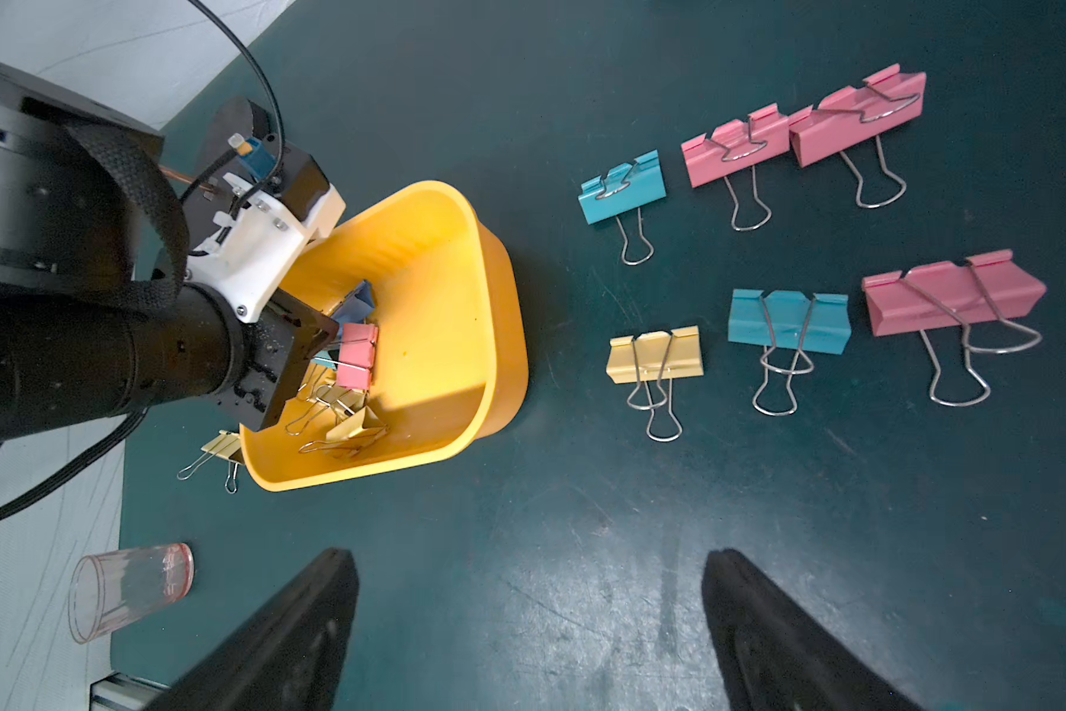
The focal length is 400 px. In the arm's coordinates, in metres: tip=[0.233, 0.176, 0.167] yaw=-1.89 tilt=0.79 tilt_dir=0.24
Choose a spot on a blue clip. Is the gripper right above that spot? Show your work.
Blue clip: at (613, 194)
Where the gripper would land: (649, 487)
Error right in the image ≈ -0.010 m
Error up in the image ≈ 0.164 m
Image right, in the arm's axes = (cos(yaw), sin(yaw)) = (cos(-1.89), sin(-1.89)) = (-0.314, -0.949)
Image up, in the arm's axes = (-sin(yaw), cos(yaw)) = (0.949, -0.314)
Move = error right × image right + error up × image up = -0.010 × (-0.314, -0.949) + 0.164 × (0.949, -0.314) = (0.159, -0.042) m
Goal = tip + move = (0.233, 0.176) + (0.159, -0.042) = (0.392, 0.134) m
Distance to move = √(0.159² + (-0.042)²) = 0.164 m
Lined up (within 0.02 m)? 0.164 ≥ 0.02, so no
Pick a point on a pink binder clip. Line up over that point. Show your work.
Pink binder clip: at (728, 141)
Where the gripper would land: (649, 487)
Error right in the image ≈ 0.055 m
Error up in the image ≈ 0.180 m
Image right, in the arm's axes = (cos(yaw), sin(yaw)) = (cos(-1.89), sin(-1.89)) = (-0.314, -0.949)
Image up, in the arm's axes = (-sin(yaw), cos(yaw)) = (0.949, -0.314)
Move = error right × image right + error up × image up = 0.055 × (-0.314, -0.949) + 0.180 × (0.949, -0.314) = (0.154, -0.109) m
Goal = tip + move = (0.233, 0.176) + (0.154, -0.109) = (0.387, 0.067) m
Distance to move = √(0.154² + (-0.109)²) = 0.189 m
Lined up before the move (within 0.02 m)? 0.189 ≥ 0.02, so no
